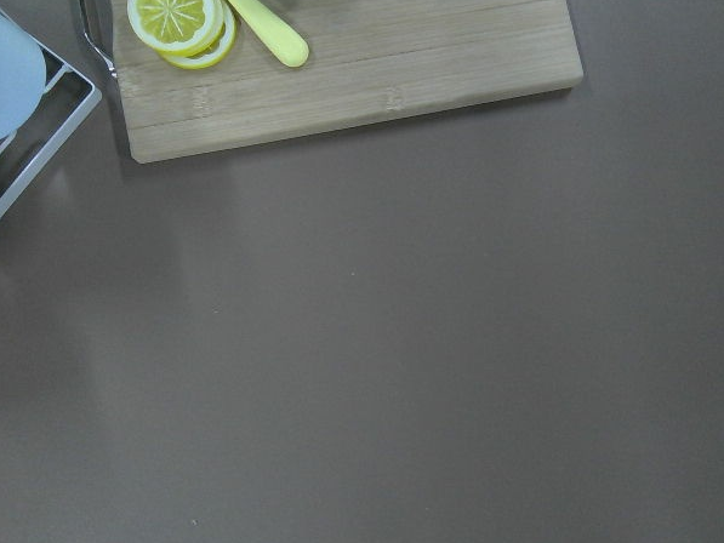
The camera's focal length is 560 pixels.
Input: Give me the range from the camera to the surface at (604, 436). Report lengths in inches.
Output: 16.2
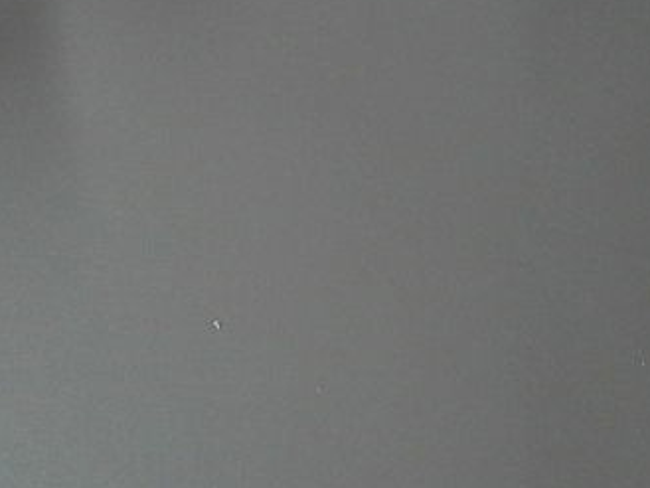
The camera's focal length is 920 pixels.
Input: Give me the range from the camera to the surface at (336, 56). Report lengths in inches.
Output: 13.2
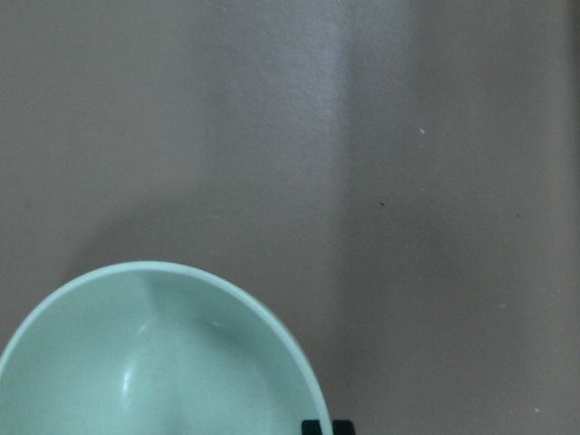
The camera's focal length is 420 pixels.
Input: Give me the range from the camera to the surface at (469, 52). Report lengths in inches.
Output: 8.8
